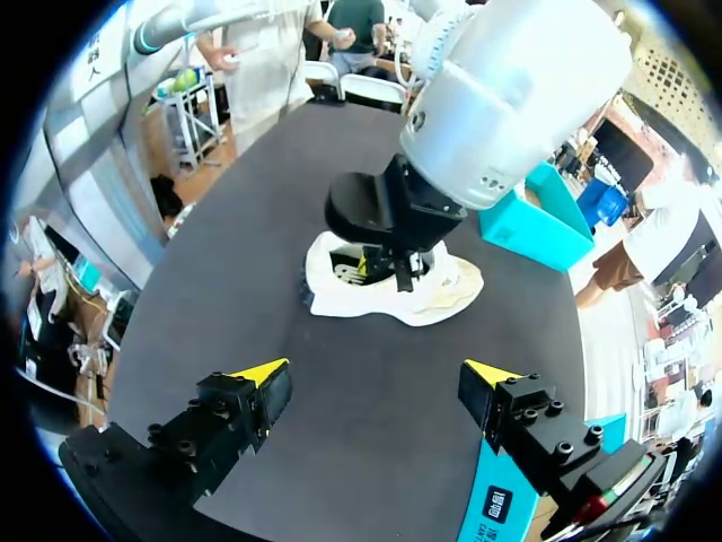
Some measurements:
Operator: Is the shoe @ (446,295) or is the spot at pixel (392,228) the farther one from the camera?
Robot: shoe @ (446,295)
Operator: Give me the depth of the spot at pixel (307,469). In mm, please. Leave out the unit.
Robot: 232
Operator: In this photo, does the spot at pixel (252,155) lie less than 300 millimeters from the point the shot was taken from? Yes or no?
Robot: No
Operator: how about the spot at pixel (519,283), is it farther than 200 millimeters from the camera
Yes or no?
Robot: Yes
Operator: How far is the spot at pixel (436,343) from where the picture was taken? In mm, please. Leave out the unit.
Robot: 360
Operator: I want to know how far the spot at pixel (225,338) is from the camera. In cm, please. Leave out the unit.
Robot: 29.5
